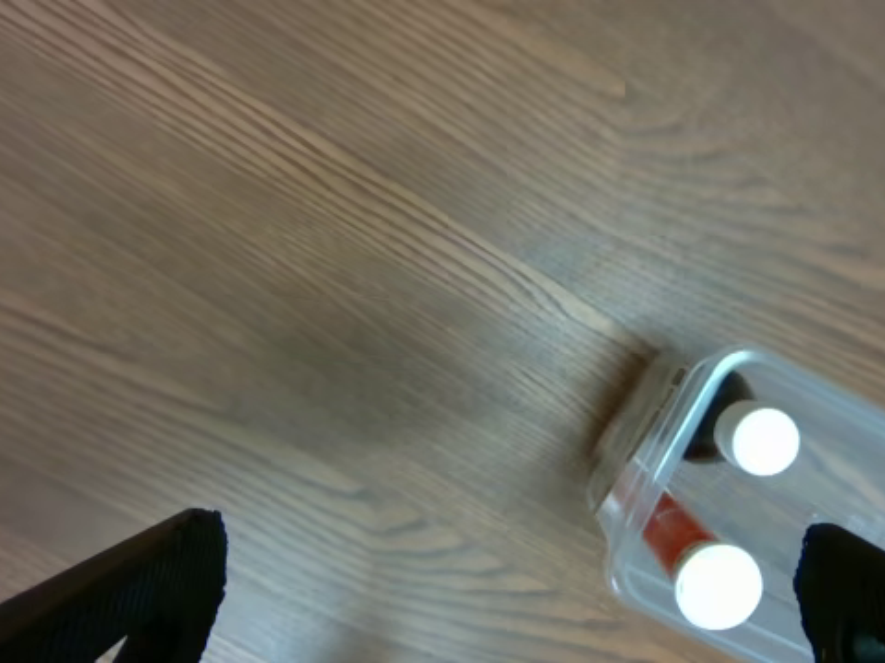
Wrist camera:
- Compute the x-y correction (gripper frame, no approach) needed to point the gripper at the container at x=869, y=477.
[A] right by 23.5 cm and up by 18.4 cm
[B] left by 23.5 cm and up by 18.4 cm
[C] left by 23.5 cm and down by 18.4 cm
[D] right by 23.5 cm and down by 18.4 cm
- [D] right by 23.5 cm and down by 18.4 cm
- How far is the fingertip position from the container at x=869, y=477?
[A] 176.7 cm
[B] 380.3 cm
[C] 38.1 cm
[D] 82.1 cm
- [C] 38.1 cm
